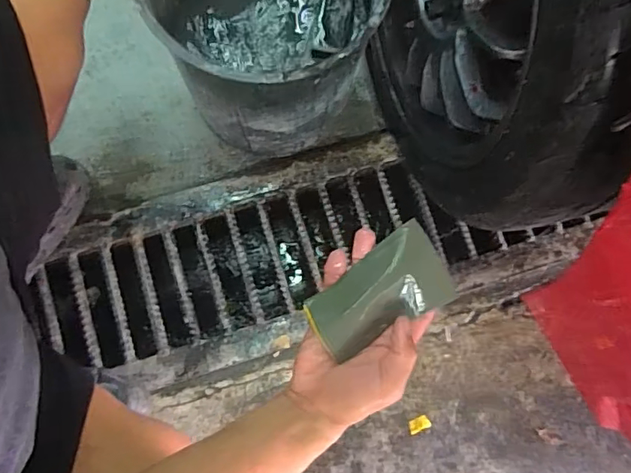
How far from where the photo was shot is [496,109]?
0.557m

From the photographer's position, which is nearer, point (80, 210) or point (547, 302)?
point (547, 302)

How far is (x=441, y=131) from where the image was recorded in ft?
2.263

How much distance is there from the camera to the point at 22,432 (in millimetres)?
366

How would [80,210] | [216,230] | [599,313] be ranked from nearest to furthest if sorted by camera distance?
[599,313], [80,210], [216,230]

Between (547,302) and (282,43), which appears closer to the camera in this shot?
(547,302)

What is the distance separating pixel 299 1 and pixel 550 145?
44.4 centimetres

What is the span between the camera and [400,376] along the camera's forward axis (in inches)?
15.64

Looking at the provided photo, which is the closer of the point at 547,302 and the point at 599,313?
the point at 599,313

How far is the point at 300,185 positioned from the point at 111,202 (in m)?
0.307

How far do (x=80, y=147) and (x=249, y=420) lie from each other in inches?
23.87

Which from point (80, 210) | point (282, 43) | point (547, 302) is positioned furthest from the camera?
point (80, 210)

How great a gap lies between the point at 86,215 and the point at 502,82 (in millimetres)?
649

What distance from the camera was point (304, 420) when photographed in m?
0.420

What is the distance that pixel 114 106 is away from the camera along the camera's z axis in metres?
0.847

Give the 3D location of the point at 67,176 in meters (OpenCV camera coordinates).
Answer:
(-0.376, -0.092, 0.776)

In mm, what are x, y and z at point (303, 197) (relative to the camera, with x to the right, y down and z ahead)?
(-24, -75, 970)

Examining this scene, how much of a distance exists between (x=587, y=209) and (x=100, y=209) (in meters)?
0.689

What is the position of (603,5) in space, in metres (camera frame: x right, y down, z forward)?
(0.193, -0.155, 0.342)

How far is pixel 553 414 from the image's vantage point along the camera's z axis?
76.1 centimetres

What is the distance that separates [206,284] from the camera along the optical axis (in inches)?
37.00

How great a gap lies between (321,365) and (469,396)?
42.4 centimetres

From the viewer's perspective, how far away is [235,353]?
2.577 ft
